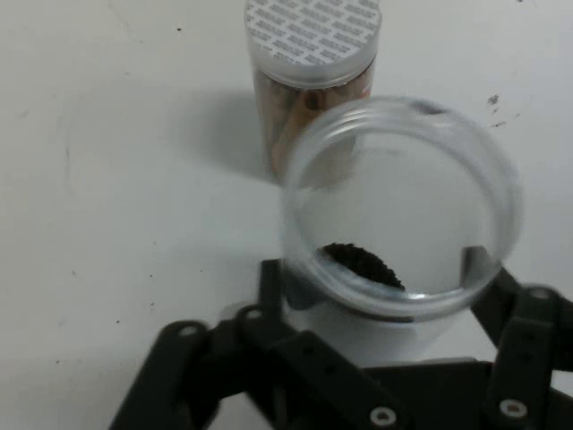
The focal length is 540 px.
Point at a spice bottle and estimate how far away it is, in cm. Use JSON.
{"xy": [313, 48], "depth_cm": 24.2}
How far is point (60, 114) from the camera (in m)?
0.378
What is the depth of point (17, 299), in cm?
32.1
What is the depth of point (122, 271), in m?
0.325
